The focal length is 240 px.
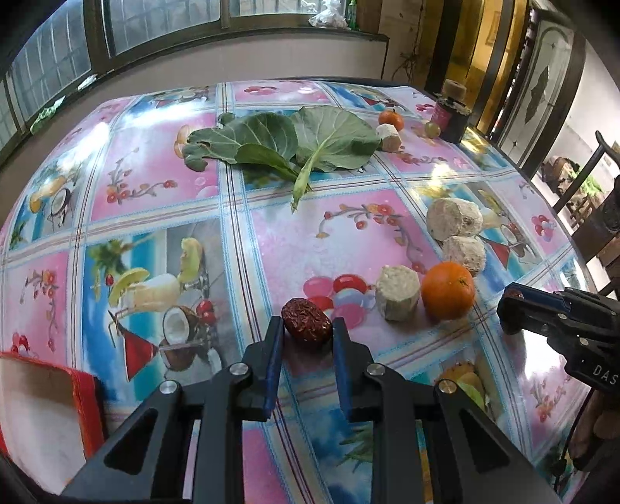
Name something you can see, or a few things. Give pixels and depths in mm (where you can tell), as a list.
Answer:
- dark jar (452, 116): 234 mm
- green grape (432, 129): 254 mm
- red-rimmed tray (85, 392)
- pale cut chunk (397, 293): 116 mm
- large orange (448, 289): 115 mm

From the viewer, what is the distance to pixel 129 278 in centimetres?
13.2

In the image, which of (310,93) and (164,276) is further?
(310,93)

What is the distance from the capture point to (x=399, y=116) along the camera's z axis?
24.0 cm

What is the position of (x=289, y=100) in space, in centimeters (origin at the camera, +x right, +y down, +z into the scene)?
(-2.2, -19.4, 24.1)

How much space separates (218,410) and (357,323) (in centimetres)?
9.2

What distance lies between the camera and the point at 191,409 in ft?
0.20

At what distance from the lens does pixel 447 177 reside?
0.704 feet

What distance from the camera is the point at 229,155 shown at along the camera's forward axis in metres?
0.19

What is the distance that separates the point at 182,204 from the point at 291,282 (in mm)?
107

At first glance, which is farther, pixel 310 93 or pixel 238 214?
pixel 310 93

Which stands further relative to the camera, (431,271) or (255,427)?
(431,271)

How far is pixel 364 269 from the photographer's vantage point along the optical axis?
0.15 meters

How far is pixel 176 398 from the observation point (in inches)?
2.27

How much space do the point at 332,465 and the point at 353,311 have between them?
0.290 ft

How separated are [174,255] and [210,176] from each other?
76mm

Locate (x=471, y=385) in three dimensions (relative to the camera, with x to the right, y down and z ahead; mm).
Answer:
(102, 77, 108)

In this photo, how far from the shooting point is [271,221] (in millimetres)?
165
